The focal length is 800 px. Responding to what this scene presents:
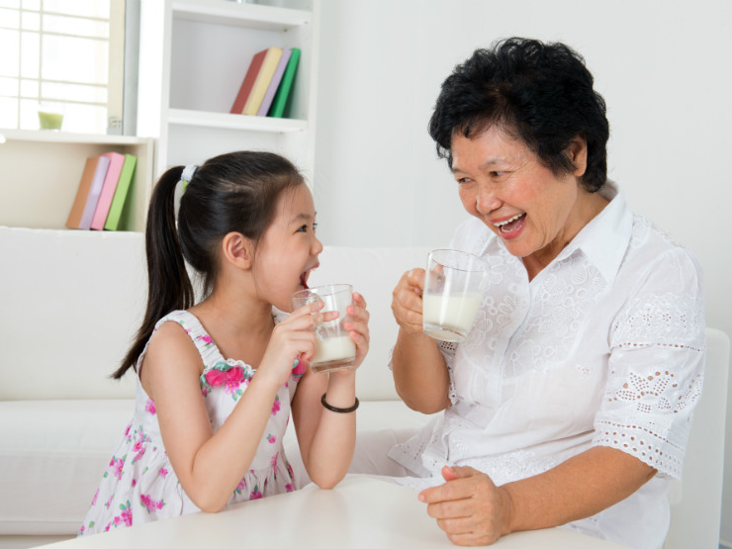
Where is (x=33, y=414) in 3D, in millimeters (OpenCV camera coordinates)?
(-848, 358, 2044)

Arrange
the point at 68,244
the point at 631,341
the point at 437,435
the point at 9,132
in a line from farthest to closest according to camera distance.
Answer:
the point at 9,132
the point at 68,244
the point at 437,435
the point at 631,341

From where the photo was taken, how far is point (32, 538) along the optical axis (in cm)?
197

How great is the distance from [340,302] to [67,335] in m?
1.44

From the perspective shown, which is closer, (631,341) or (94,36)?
(631,341)

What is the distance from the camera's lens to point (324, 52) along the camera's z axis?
4081 mm

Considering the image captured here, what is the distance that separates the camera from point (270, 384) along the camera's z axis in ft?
3.66

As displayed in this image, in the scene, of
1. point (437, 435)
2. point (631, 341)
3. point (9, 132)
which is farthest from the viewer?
point (9, 132)

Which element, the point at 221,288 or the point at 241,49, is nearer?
the point at 221,288

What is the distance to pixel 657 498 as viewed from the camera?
53.7 inches

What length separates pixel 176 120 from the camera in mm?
3429

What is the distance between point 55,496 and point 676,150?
1.91 meters

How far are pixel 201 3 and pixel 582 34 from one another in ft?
5.30

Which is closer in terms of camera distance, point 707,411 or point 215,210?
point 215,210

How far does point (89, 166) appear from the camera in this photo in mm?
3625

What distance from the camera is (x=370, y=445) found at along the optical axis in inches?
79.0

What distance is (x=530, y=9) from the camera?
3.03 m

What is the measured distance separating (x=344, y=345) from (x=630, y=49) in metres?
1.82

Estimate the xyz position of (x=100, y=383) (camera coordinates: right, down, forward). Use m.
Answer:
(-0.76, 0.31, 2.30)

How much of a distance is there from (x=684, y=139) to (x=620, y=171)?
28 cm

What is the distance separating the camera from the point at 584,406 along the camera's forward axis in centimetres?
130

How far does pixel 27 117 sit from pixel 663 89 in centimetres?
295

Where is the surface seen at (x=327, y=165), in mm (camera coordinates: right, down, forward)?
(-195, -556, 4108)
